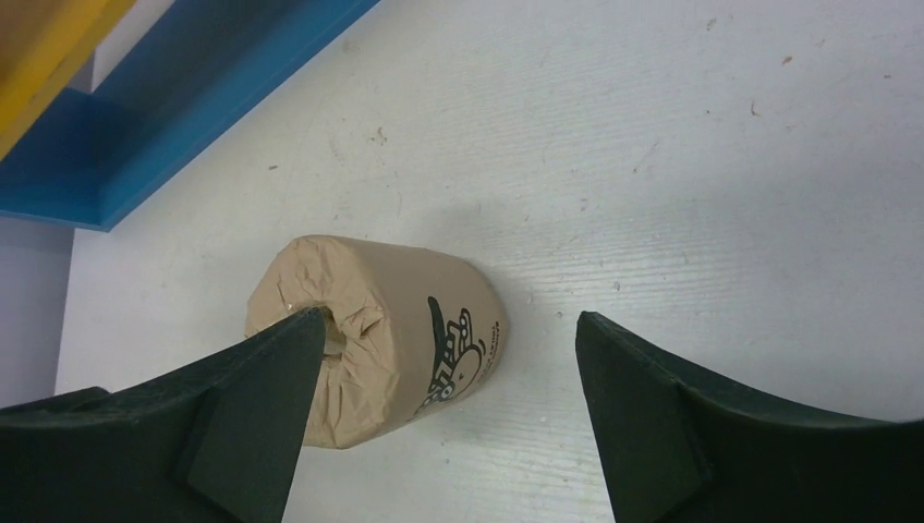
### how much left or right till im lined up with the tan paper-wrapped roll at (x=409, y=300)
About 0.8 inches to the left.

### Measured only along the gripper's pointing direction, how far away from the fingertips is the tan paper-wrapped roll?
1.8 inches from the fingertips.

